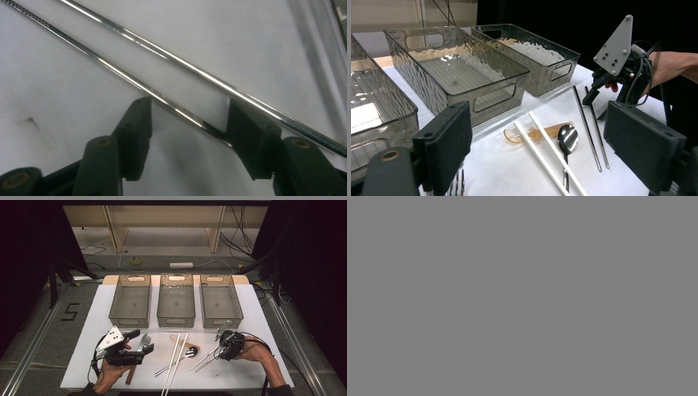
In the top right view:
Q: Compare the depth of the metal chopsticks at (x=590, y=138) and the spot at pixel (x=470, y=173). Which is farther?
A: the metal chopsticks at (x=590, y=138)
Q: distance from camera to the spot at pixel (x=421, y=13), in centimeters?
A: 146.8 centimeters
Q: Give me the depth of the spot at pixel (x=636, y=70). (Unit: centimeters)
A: 30.0 centimeters
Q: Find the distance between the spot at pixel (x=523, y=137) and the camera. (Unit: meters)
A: 0.275 meters
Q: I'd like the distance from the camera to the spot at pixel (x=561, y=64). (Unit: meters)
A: 0.384 meters
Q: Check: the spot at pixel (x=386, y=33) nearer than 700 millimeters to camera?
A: yes
